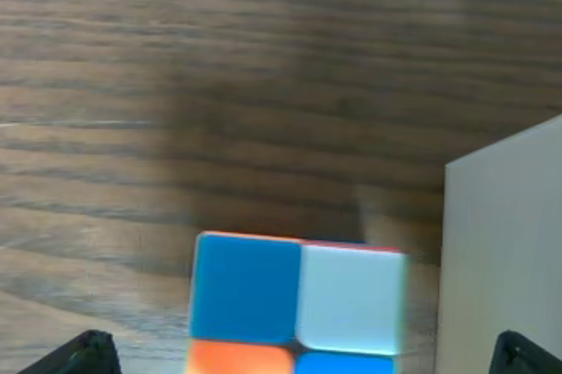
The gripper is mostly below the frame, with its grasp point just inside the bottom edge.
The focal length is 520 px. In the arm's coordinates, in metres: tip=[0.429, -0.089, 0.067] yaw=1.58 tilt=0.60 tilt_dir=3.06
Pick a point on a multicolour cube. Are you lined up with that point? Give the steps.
Multicolour cube: pixel (295, 298)
Going straight down, the gripper lands at: (282, 338)
Offset right in the image ≈ 0.003 m
Offset up in the image ≈ 0.010 m
Image right, in the arm's axes = (cos(yaw), sin(yaw)) = (cos(1.58), sin(1.58)) = (-0.009, 1.000)
Image up, in the arm's axes = (-sin(yaw), cos(yaw)) = (-1.000, -0.009)
Move = offset right × image right + offset up × image up = 0.003 × (-0.009, 1.000) + 0.010 × (-1.000, -0.009) = (-0.010, 0.003) m
New position = tip + move = (0.429, -0.089) + (-0.010, 0.003) = (0.419, -0.086) m
Length of the move = √((-0.010)² + 0.003²) = 0.010 m
Lined up (within 0.02 m)? 0.010 < 0.02, so yes
